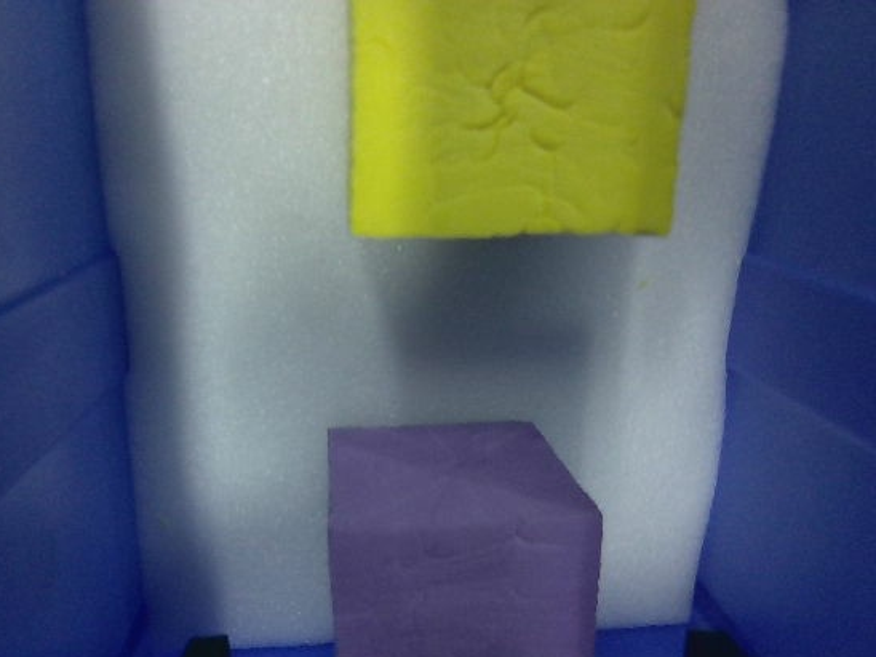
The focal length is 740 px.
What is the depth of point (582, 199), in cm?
13.0
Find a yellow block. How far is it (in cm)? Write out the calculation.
Pixel: (517, 114)
Opposite edges: (350, 119), (681, 119)
Apparent size = 681 - 350 = 331 px
Physical size: about 5.7 cm
Distance = focal length * physical size / apparent size = 740 * 5.7 / 331 = 12.7 cm
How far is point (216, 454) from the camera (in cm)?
20.6
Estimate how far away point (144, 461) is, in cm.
20.5
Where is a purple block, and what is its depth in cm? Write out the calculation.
Pixel: (457, 601)
Opposite edges: (332, 595), (597, 585)
Apparent size = sqrt((597 - 332)^2 + (595 - 585)^2) = 265 px
Physical size: about 5.7 cm
Distance = focal length * physical size / apparent size = 740 * 5.7 / 265 = 15.9 cm
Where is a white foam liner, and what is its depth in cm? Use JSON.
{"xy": [224, 400], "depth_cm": 20.1}
